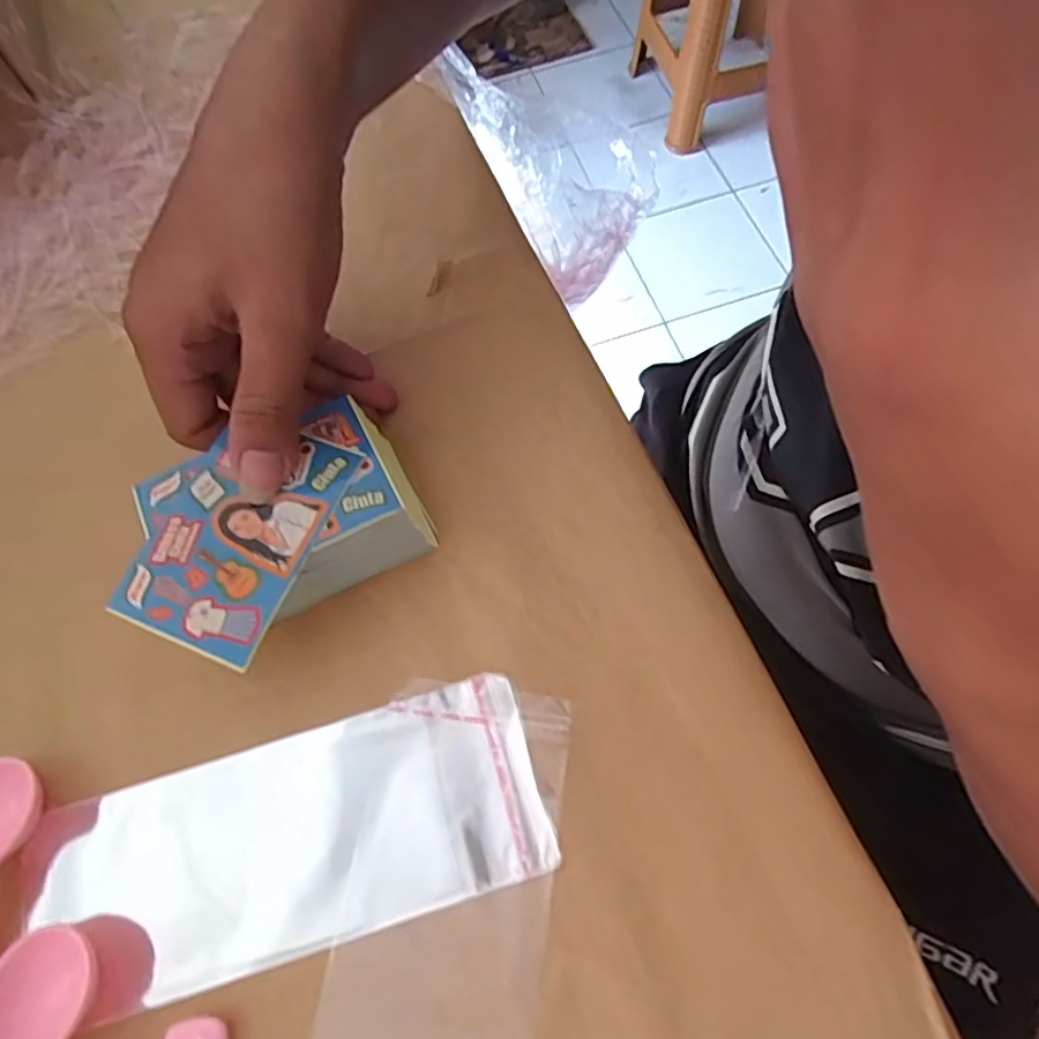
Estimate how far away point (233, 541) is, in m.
0.247
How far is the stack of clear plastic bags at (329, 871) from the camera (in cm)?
23.8
